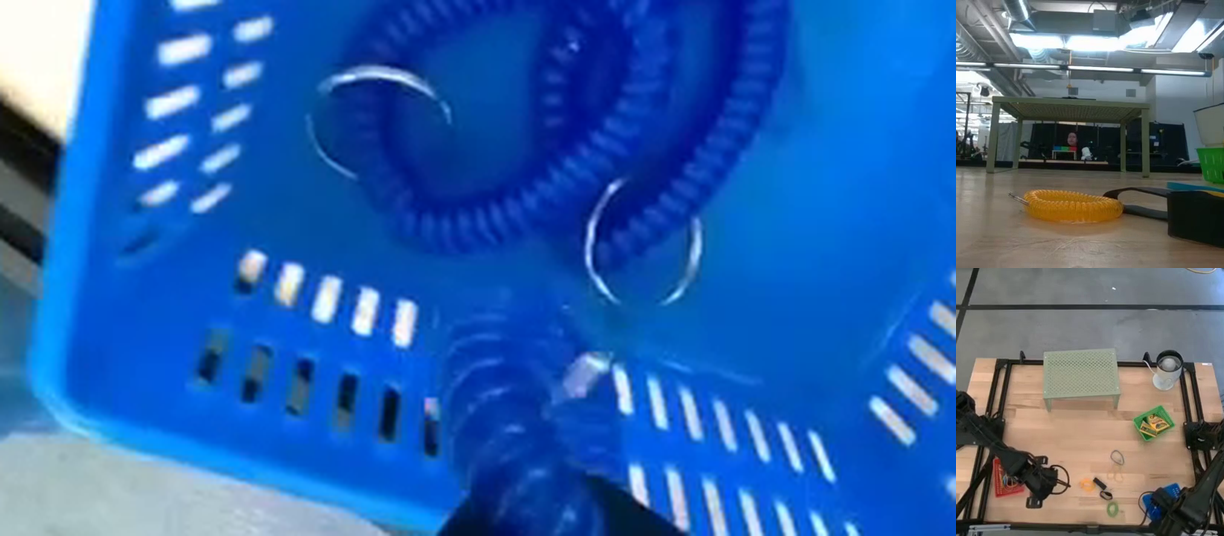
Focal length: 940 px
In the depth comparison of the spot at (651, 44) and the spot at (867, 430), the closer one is the spot at (651, 44).
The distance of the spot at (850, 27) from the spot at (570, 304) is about 6.7 cm.
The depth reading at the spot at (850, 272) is 17.7 cm.
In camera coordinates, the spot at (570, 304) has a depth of 17.8 cm.
